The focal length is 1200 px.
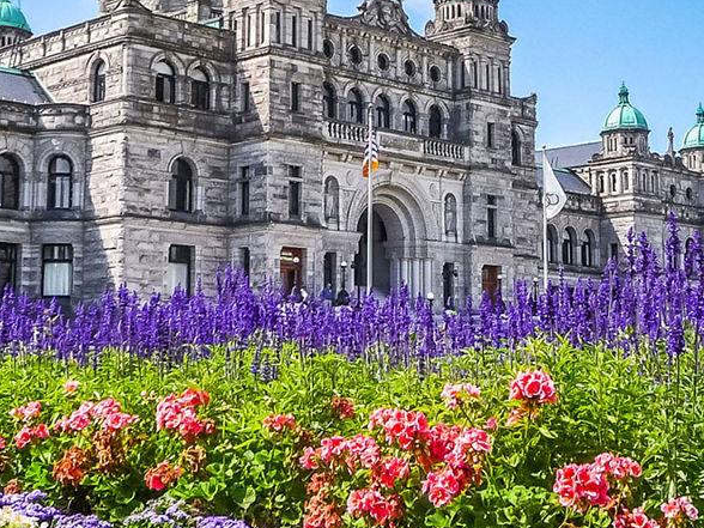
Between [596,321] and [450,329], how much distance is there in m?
1.98

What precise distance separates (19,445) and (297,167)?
3379 centimetres

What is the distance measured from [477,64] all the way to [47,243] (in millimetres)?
20544

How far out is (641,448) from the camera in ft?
27.3

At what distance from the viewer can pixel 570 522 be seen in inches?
300

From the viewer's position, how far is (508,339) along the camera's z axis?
43.2 ft

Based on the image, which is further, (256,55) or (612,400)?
(256,55)

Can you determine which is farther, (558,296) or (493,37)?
(493,37)

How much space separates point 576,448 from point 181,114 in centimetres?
3487

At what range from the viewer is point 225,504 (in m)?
8.99

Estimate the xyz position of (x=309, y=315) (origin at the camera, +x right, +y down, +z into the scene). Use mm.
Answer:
(-564, 669, 15830)

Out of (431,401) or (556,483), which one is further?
(431,401)

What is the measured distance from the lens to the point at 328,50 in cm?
4709

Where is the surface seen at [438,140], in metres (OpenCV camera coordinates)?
(3.54, -5.06, 49.17)

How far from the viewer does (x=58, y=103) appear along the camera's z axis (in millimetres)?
42178

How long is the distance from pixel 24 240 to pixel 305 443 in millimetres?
34603

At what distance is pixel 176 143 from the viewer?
41.8 meters

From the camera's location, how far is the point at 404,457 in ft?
26.2

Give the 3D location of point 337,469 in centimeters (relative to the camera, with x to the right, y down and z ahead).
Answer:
(-11, 142, 841)

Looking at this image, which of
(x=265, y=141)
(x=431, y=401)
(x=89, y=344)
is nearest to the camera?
(x=431, y=401)

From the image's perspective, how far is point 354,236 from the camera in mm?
45592

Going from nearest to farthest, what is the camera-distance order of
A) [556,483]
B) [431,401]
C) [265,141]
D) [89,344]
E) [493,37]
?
[556,483]
[431,401]
[89,344]
[265,141]
[493,37]

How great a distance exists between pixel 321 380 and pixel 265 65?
3323cm
